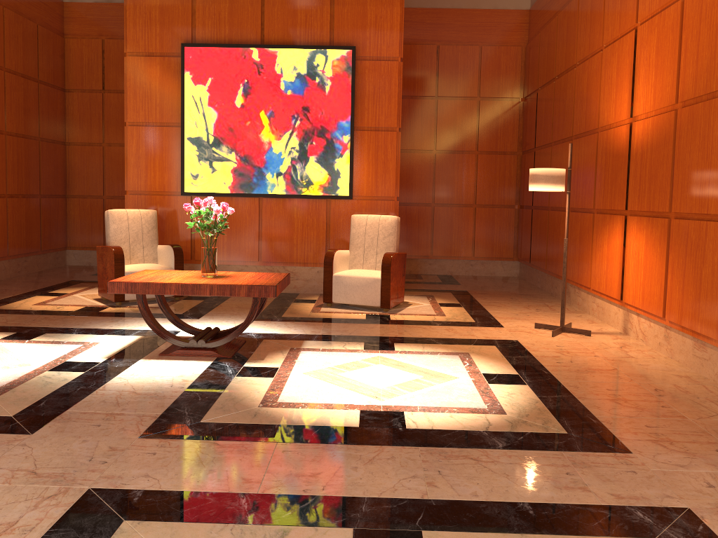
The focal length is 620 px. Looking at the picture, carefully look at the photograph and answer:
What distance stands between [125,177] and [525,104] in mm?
5657

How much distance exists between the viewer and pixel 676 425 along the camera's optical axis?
323 centimetres

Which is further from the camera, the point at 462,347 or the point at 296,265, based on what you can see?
the point at 296,265

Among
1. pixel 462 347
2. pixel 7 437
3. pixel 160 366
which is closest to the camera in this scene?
pixel 7 437

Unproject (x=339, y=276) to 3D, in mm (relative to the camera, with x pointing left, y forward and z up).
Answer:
(206, 6418, -333)

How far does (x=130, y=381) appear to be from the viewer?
149 inches

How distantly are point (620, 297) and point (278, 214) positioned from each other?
12.5 feet

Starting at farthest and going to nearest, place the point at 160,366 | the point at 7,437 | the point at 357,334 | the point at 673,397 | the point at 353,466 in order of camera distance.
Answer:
the point at 357,334 > the point at 160,366 > the point at 673,397 > the point at 7,437 > the point at 353,466

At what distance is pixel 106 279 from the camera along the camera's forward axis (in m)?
6.40

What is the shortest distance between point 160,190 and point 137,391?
4.13 m

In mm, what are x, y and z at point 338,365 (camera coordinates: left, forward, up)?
(141, 4246, -829)

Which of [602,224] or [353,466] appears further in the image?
[602,224]

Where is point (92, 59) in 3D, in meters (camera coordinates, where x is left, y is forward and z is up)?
(4.01, 9.37, 2.79)

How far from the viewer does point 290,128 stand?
23.4 feet

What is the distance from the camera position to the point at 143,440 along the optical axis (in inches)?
113

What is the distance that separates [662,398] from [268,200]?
4.81 metres

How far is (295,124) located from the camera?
281 inches

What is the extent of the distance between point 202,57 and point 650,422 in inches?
234

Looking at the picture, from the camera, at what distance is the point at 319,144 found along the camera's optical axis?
282 inches

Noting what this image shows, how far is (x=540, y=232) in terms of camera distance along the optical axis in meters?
8.18

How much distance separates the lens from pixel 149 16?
715 centimetres

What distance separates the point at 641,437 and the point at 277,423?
71.1 inches

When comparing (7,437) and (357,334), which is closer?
(7,437)
